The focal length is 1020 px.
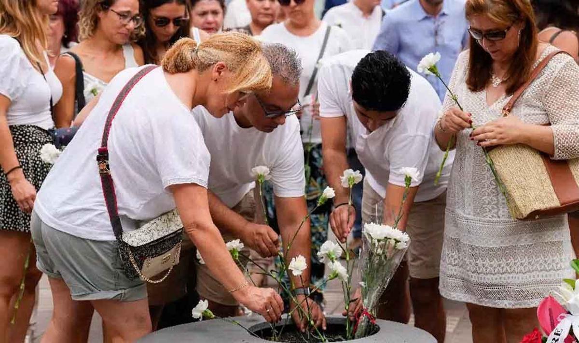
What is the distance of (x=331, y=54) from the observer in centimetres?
546

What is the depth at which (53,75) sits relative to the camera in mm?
4398

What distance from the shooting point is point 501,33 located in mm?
3625

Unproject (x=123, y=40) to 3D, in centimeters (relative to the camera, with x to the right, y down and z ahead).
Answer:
(-77, -61, 470)

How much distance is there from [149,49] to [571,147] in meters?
2.09

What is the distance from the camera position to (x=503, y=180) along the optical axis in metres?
3.64

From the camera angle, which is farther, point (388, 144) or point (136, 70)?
point (388, 144)

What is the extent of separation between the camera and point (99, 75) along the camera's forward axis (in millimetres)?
4664

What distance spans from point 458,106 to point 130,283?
1.42m

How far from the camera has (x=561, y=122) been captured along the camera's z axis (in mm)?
3605

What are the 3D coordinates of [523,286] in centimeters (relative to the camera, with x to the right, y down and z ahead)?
(87, 43, 376)

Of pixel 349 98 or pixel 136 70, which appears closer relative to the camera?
pixel 136 70

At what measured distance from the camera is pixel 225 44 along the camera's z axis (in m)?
3.13

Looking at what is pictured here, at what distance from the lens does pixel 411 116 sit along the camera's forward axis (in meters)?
3.88

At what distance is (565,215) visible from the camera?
12.5ft

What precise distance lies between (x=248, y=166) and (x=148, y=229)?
0.69 meters

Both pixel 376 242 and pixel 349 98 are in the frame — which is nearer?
pixel 376 242

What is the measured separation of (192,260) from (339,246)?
1134 mm

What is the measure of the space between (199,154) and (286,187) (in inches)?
33.6

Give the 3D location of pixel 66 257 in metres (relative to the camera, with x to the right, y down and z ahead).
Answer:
(-0.71, 0.27, 3.23)

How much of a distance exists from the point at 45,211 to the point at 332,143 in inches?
52.9
